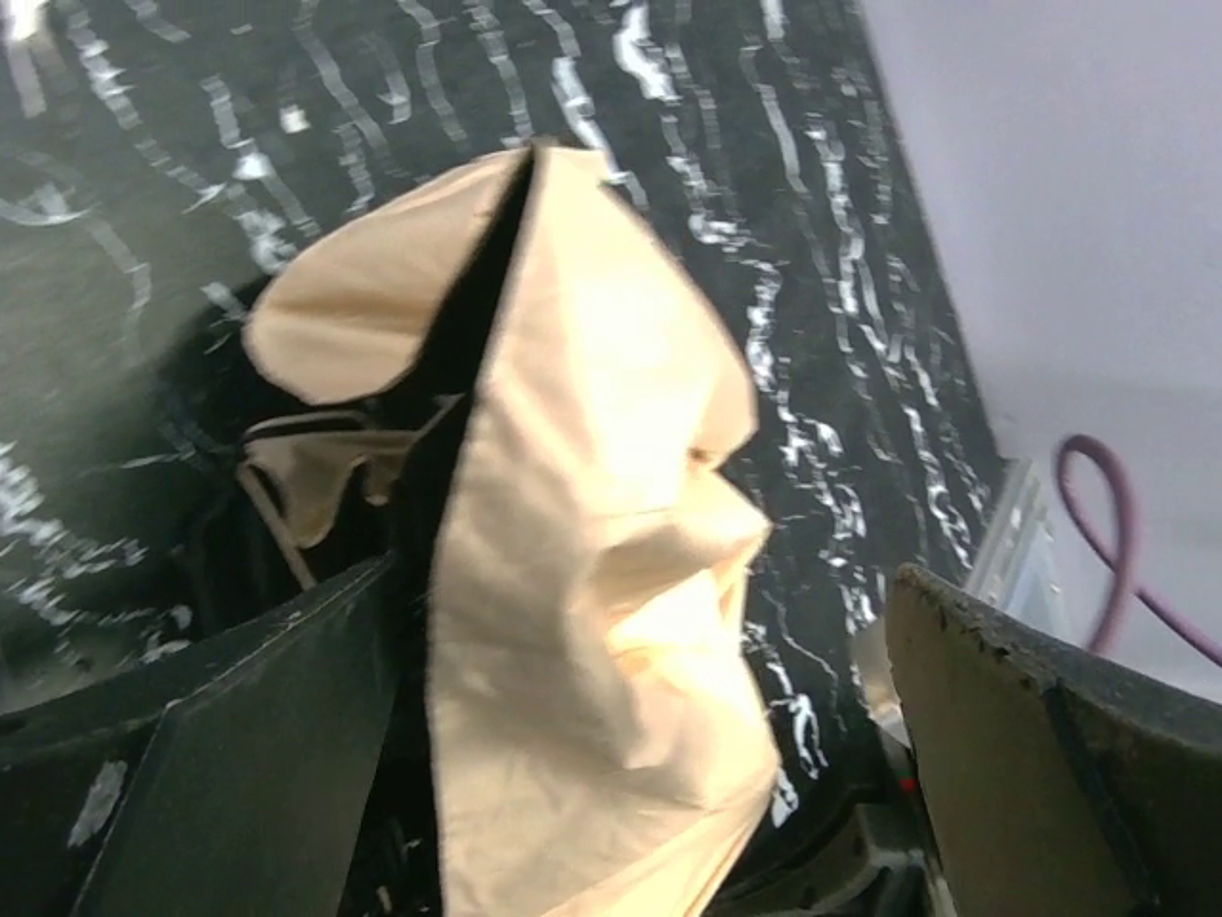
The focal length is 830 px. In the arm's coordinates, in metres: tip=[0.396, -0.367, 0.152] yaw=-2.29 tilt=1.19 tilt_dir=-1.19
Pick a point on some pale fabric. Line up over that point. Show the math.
Pale fabric: pixel (604, 746)
Spot straight below the gripper: (294, 556)
Error right in the image ~ -0.001 m
Error up in the image ~ -0.033 m
Image right, in the arm's axes = (cos(yaw), sin(yaw)) = (cos(-2.29), sin(-2.29)) = (-0.659, -0.752)
Image up, in the arm's axes = (-sin(yaw), cos(yaw)) = (0.752, -0.659)
Move = error right * image right + error up * image up = -0.001 * (-0.659, -0.752) + (-0.033) * (0.752, -0.659) = (-0.024, 0.022) m
Goal = tip + move = (0.396, -0.367) + (-0.024, 0.022) = (0.372, -0.345) m
Distance to move = sqrt((-0.024)**2 + 0.022**2) = 0.033 m
Lined up before the move (within 0.02 m)? 0.033 >= 0.02, so no
